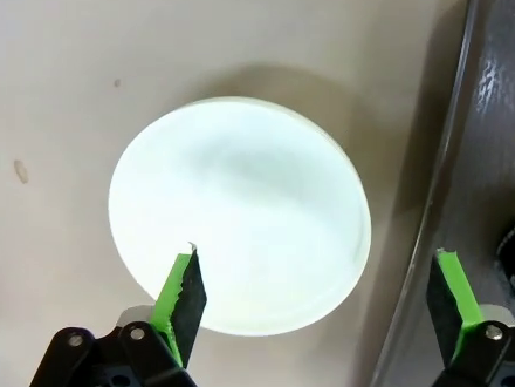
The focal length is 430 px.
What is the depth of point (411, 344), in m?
0.240
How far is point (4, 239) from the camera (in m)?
0.247
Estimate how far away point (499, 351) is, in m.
0.088
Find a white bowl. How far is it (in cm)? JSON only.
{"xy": [237, 176], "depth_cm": 20.6}
